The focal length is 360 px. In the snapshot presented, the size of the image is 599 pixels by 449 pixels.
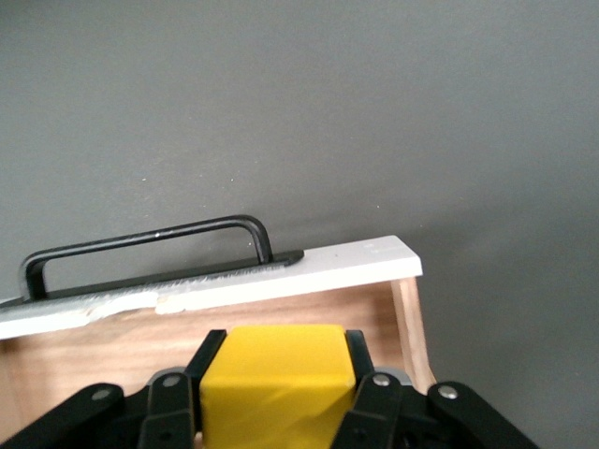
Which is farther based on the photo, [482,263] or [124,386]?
[482,263]

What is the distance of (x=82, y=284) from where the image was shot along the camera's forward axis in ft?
1.27

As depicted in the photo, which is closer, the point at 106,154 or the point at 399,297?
the point at 399,297

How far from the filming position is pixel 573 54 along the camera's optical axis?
1.092ft

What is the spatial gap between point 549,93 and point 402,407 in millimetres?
357

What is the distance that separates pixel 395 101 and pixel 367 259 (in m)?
0.21

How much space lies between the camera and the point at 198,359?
13.3cm

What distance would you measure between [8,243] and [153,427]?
0.41 meters

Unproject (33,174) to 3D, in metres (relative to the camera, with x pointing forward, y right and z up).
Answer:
(0.375, -0.281, 0.054)

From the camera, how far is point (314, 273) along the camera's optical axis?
0.18m

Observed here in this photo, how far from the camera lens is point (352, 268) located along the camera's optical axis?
7.12 inches

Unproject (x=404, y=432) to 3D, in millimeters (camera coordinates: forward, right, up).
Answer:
(103, 29, -59)

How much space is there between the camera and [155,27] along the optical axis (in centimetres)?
35.0

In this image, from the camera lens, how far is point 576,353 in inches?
14.45

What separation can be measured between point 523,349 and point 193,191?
375 mm

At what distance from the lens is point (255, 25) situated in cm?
34.5

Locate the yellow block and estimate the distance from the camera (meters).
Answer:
[279,380], 0.113 meters

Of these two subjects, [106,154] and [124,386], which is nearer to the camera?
[124,386]
